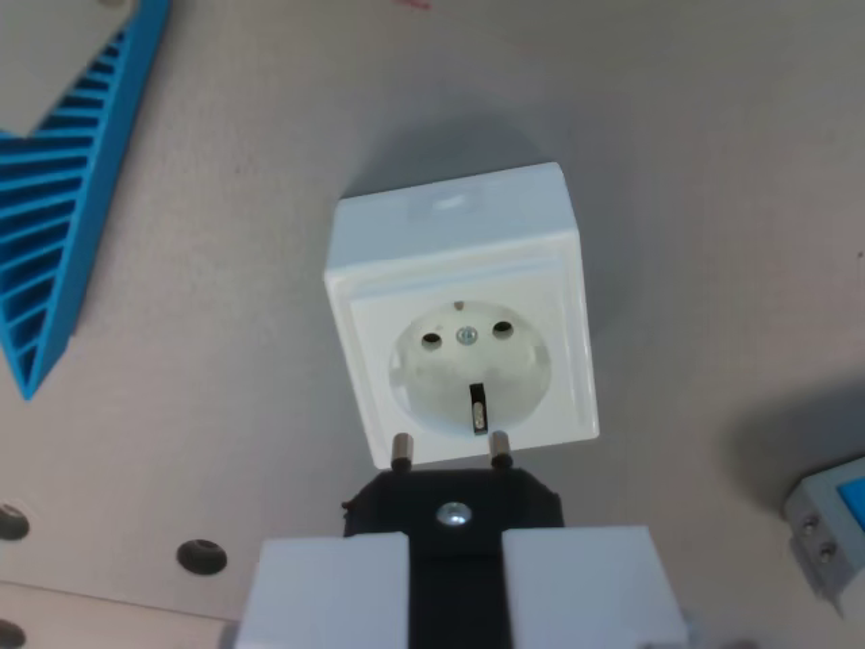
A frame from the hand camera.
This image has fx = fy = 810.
the white socket at (454,276) width, estimated: 0.06 m.
